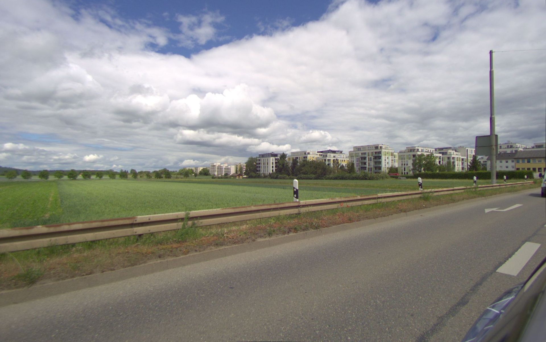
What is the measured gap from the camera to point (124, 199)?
77.8ft

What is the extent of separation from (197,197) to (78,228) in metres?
13.6

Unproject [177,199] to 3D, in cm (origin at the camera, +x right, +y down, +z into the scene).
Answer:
(-772, 256, 2370)

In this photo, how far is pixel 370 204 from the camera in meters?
9.45

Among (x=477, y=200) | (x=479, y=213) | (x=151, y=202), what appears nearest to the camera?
(x=479, y=213)

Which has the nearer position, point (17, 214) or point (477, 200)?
point (477, 200)

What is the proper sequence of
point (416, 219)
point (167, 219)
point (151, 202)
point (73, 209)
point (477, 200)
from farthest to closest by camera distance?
point (151, 202)
point (73, 209)
point (477, 200)
point (167, 219)
point (416, 219)

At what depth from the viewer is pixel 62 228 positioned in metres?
9.98

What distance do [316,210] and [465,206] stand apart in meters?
7.84

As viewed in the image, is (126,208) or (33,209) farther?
(33,209)

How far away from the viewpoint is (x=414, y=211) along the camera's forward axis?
9687mm

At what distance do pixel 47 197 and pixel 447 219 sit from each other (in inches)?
1462

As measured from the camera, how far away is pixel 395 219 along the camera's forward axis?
8628mm

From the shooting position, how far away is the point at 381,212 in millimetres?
8502

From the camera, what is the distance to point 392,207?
9333 mm

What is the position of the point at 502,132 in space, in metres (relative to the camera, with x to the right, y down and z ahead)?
(17.14, -2.47, 20.78)

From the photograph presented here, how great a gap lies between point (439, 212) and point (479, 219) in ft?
4.30

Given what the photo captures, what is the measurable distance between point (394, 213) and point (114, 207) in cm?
1737

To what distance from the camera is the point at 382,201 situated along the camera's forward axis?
9.73 metres

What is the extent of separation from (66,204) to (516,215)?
1048 inches

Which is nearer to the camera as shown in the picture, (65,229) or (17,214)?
(65,229)

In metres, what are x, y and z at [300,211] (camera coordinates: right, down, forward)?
(0.81, 1.08, 7.31)

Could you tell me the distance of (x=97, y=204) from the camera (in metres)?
20.9
